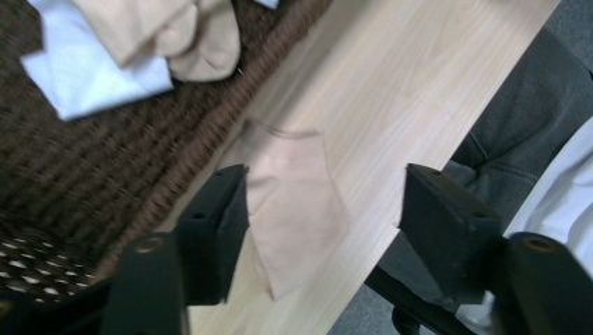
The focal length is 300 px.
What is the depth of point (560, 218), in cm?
34.3
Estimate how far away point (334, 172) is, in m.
0.27
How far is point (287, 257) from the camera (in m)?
0.27
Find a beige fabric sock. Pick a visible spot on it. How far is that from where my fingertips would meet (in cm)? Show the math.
Where the fingertips would meet: at (322, 187), depth ~ 11.4 cm
Beige fabric sock: at (297, 214), depth ~ 26.6 cm
Ahead = object depth - fingertip depth = 26.6 - 11.4 = 15.2 cm
Right of the fingertips ~ -0.9 cm
Down from the fingertips ~ 3.3 cm
Straight-line distance = sqrt(ahead**2 + right**2 + down**2) = sqrt(15.2**2 + (-0.9)**2 + 3.3**2) = 15.6 cm
